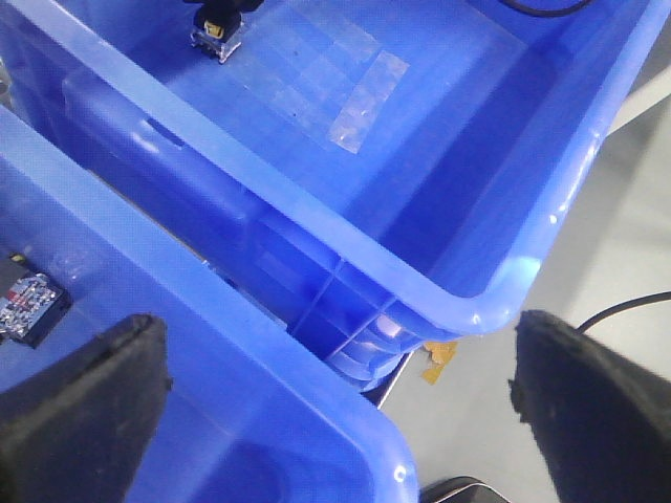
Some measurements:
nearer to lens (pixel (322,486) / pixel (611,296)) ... Pixel (322,486).
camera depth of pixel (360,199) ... 16.3 inches.
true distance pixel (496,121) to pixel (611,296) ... 40.9 inches.
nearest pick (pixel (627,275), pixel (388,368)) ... Pixel (388,368).
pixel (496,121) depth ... 19.5 inches.
